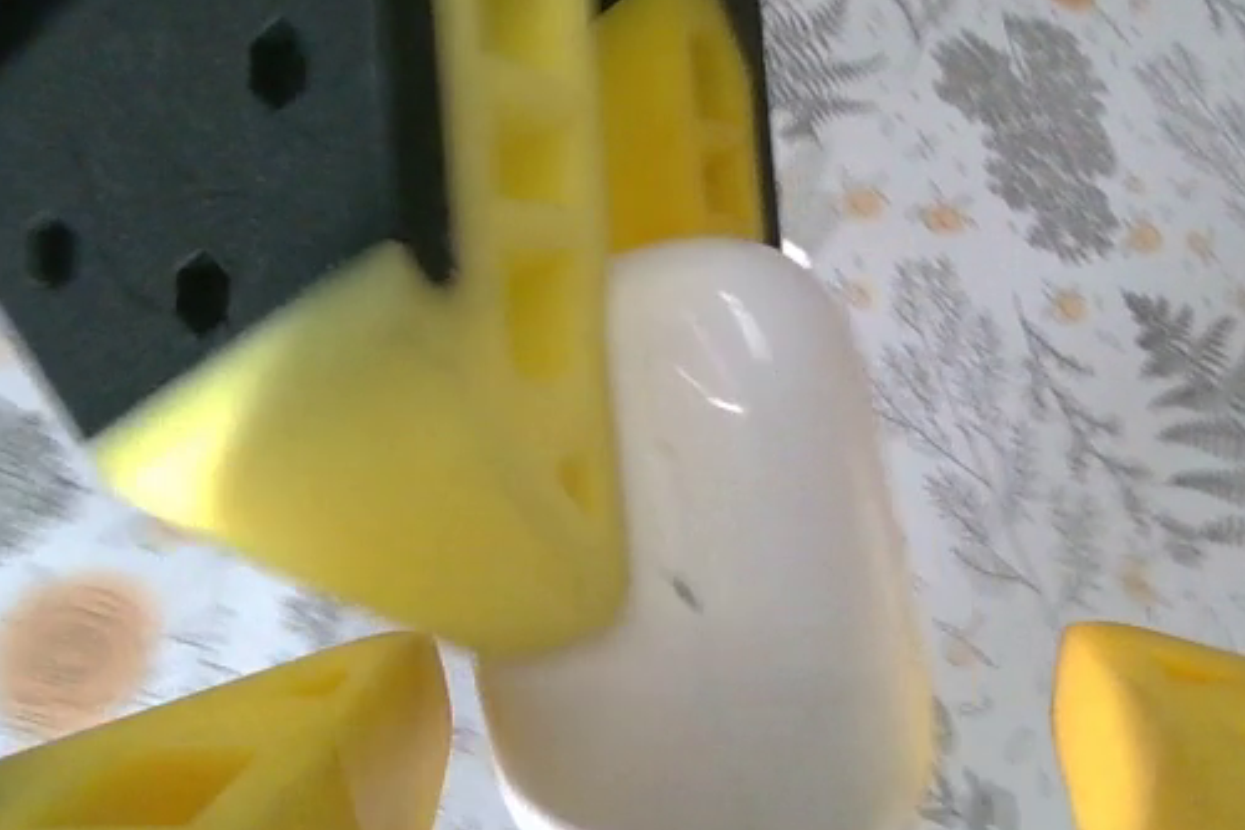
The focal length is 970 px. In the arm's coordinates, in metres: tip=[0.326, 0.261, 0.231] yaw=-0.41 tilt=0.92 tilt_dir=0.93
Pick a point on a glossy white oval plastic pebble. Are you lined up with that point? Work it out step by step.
Glossy white oval plastic pebble: at (741, 731)
Where the gripper would land if lowered vertically: (752, 677)
Offset right in the picture ≈ -0.004 m
Offset up in the picture ≈ -0.006 m
Picture right, in the arm's axes = (cos(yaw), sin(yaw)) = (cos(-0.41), sin(-0.41)) = (0.917, -0.399)
Picture up, in the arm's axes = (-sin(yaw), cos(yaw)) = (0.399, 0.917)
Move = offset right * picture right + offset up * picture up = -0.004 * (0.917, -0.399) + (-0.006) * (0.399, 0.917) = (-0.006, -0.004) m
New position = tip + move = (0.326, 0.261) + (-0.006, -0.004) = (0.320, 0.257) m
Length of the move = sqrt((-0.006)^2 + (-0.004)^2) = 0.007 m
Lined up (within 0.02 m)? 0.007 < 0.02, so yes
